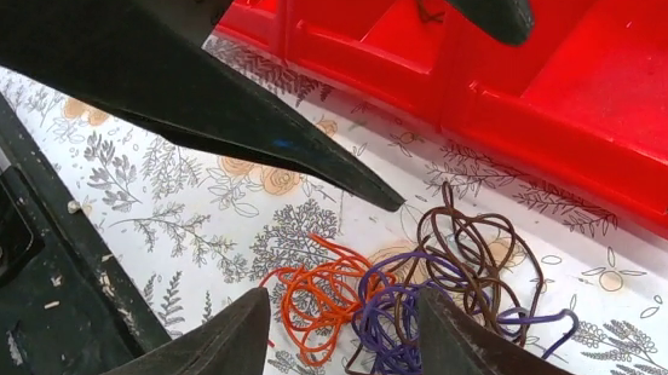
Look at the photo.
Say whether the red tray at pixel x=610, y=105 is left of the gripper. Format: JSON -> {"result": false}
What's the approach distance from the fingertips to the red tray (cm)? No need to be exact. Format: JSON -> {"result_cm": 12}
